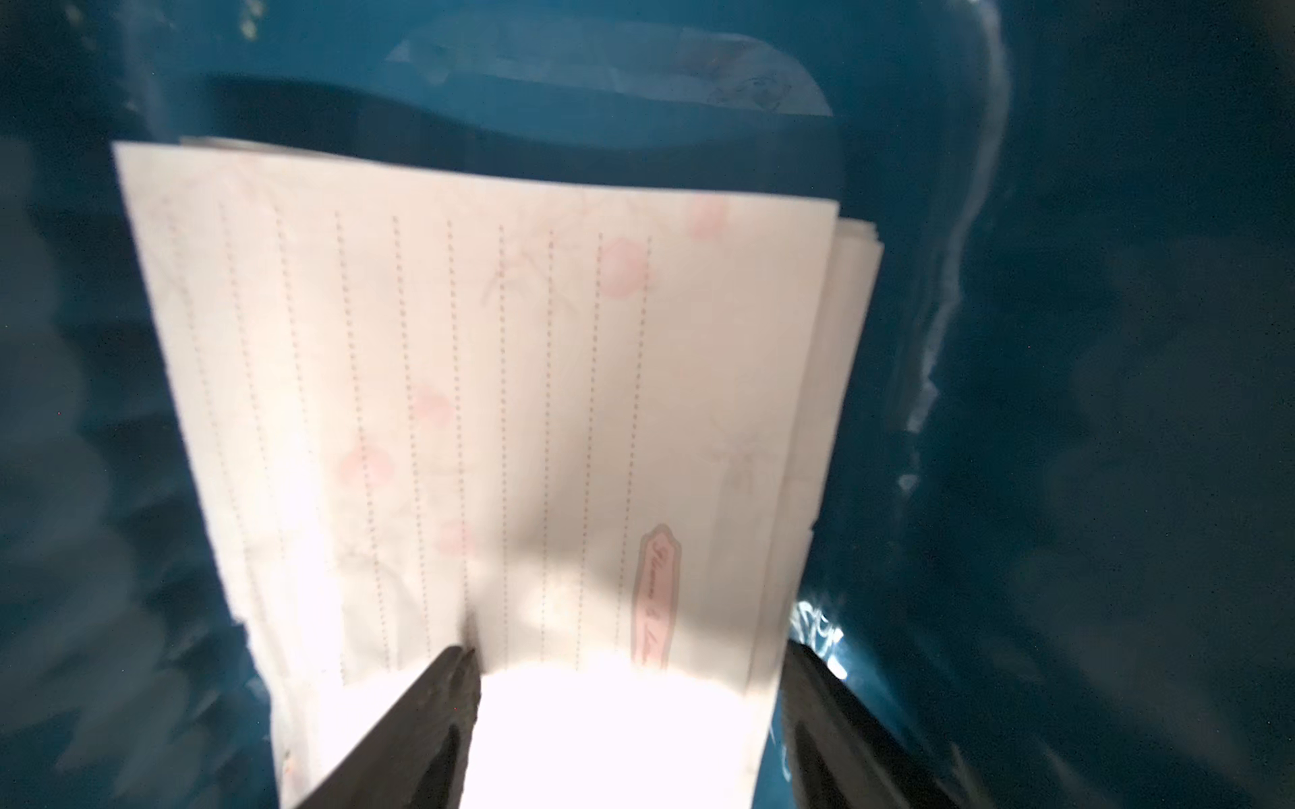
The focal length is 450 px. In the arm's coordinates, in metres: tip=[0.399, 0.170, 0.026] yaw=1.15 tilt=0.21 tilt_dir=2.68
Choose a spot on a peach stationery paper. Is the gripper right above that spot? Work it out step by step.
Peach stationery paper: at (491, 385)
Where the gripper would land: (631, 668)
Error right in the picture ≈ -0.024 m
Error up in the picture ≈ 0.057 m
Picture right, in the arm's axes = (cos(yaw), sin(yaw)) = (cos(1.15), sin(1.15)) = (0.408, 0.913)
Picture up, in the arm's axes = (-sin(yaw), cos(yaw)) = (-0.913, 0.408)
Move = error right × picture right + error up × picture up = -0.024 × (0.408, 0.913) + 0.057 × (-0.913, 0.408) = (-0.062, 0.001) m
New position = tip + move = (0.399, 0.170) + (-0.062, 0.001) = (0.337, 0.171) m
Length of the move = √((-0.062)² + 0.001²) = 0.062 m
Lined up (within 0.02 m)? 0.062 ≥ 0.02, so no
